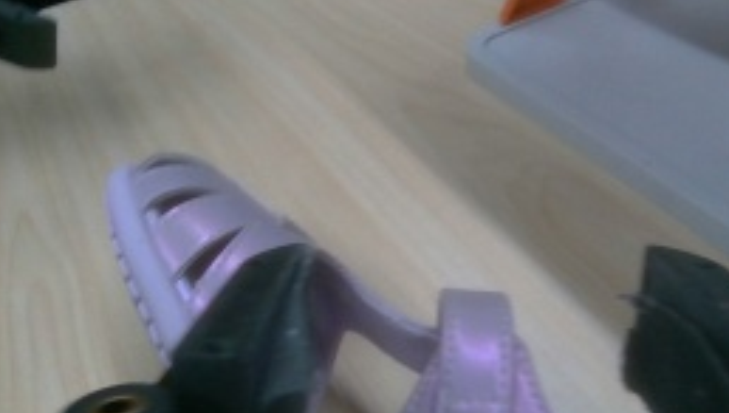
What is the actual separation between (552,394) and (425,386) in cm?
8.2

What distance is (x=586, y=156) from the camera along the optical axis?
0.249 metres

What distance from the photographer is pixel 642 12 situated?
31.2 centimetres

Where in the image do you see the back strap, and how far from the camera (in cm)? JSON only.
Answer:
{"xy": [473, 380], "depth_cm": 10.5}

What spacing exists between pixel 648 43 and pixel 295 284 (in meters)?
0.264

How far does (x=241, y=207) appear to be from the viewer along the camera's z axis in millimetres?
151

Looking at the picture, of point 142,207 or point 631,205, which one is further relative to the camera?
point 631,205

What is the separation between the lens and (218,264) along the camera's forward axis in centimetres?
13.5

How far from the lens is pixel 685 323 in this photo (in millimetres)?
79

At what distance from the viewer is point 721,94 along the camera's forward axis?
252mm

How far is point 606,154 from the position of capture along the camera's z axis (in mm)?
240

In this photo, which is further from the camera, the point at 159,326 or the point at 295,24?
the point at 295,24

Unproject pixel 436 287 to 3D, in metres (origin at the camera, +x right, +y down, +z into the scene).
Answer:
(0.025, 0.028, 0.211)

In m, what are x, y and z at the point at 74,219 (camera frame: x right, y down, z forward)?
(-0.123, 0.006, 0.274)

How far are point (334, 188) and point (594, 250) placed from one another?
0.356 feet

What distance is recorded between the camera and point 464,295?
0.120 m
